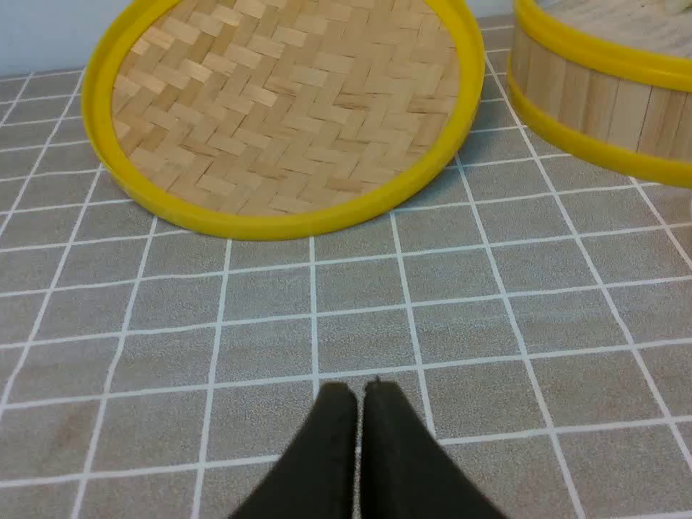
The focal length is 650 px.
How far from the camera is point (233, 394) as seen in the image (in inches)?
11.43

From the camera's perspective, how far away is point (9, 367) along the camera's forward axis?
1.022 ft

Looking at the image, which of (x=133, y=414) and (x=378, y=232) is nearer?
(x=133, y=414)

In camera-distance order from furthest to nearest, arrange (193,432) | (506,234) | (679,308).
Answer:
(506,234)
(679,308)
(193,432)

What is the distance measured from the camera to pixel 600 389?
0.913 ft

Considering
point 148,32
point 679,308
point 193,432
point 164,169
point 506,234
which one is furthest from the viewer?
point 148,32

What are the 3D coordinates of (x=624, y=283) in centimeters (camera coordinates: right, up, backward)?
(13.8, -1.2, -32.4)

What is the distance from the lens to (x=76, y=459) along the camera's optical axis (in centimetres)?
27.1

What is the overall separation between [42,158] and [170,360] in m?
0.230

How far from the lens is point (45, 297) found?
34.8cm

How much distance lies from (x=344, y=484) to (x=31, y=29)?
59.5 cm

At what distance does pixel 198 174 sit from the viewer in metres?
0.403

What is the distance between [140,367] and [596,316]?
216 mm

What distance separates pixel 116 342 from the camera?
0.319m

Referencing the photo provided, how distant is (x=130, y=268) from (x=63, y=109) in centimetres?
22.1

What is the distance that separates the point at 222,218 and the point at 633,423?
0.233 metres

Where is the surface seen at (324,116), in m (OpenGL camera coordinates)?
(-0.015, 0.096, -0.436)

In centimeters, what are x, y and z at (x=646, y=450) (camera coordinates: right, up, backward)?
(11.8, -7.5, -25.6)

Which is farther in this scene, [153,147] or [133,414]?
[153,147]

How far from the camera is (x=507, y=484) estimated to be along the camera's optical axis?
0.249 metres

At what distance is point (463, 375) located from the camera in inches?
11.37

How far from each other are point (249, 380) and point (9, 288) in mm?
157

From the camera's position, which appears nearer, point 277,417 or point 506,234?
point 277,417
